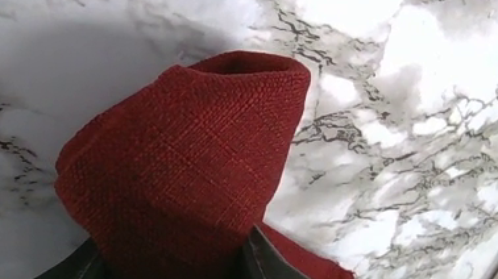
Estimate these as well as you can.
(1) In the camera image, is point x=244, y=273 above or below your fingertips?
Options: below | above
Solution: below
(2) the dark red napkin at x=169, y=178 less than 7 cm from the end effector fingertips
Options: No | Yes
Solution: Yes
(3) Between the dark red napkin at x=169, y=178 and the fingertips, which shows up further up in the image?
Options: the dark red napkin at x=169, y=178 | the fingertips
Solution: the dark red napkin at x=169, y=178
